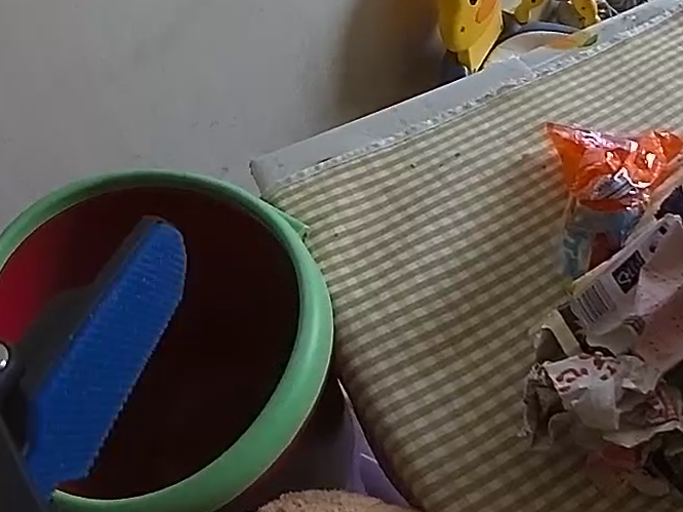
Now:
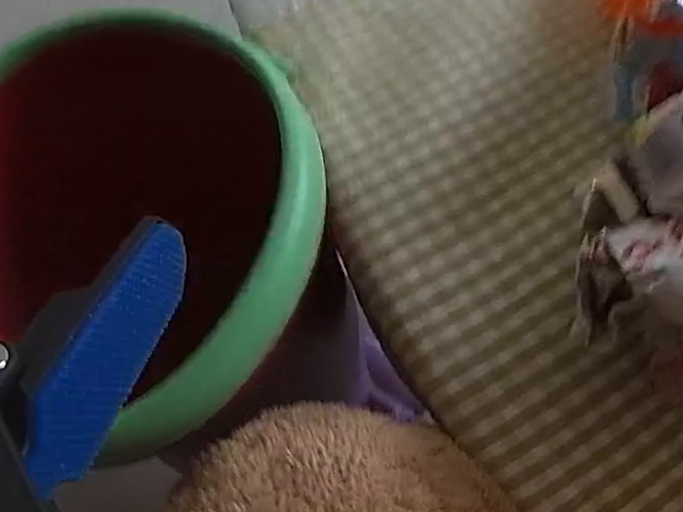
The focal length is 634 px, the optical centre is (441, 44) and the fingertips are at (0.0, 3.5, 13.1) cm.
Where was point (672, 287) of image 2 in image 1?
[590, 403]
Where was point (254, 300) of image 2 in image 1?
[276, 409]
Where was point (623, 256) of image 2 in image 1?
[557, 379]
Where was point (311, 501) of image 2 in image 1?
out of view
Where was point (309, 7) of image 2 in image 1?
[318, 180]
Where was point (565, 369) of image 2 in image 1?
[519, 465]
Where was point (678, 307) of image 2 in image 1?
[596, 417]
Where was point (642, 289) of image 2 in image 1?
[569, 404]
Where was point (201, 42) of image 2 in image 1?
[226, 201]
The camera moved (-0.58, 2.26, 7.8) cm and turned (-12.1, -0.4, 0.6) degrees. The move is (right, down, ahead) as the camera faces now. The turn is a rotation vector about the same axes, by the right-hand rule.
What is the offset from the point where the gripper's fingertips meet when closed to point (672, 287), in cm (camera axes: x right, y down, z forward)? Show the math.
Same point in image 1: (590, 403)
Lens distortion: large, but it mostly cancels out here
With the camera's turn undone = (590, 403) rotated by (12.1, 0.4, -0.6) degrees = (584, 242)
Shift in x = 584 - 672 = -88 px
Pixels from centre = 584 - 441 = 143 px
Depth = (focal length × move right - pixels from centre × move ahead) / shift = (634 × (-0.58) - 143 × 7.8) / (-88) = (-367.72 - 1115.4) / (-88) = -1483.12 / (-88) = 16.9 cm
Right of the camera ≈ 6.8 cm
Down from the camera ≈ 7.2 cm
From the fingertips = (right, down, depth) - fingertips = (6.8, 7.2, 16.9) - (0.0, 3.5, 13.1) = (6.8, 3.7, 3.8) cm
Would the fingertips close on that exact spot? no
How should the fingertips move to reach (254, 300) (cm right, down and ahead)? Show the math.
Same point in image 1: (276, 409)
Lens distortion: too large to triangulate
Depth by eye ≈ 21.0 cm
Right of the camera ≈ -6.8 cm
Down from the camera ≈ 9.3 cm
From the fingertips = (right, down, depth) - fingertips = (-6.8, 9.3, 21.0) - (0.0, 3.5, 13.1) = (-6.8, 5.8, 7.9) cm
Would the fingertips close on that exact spot? no
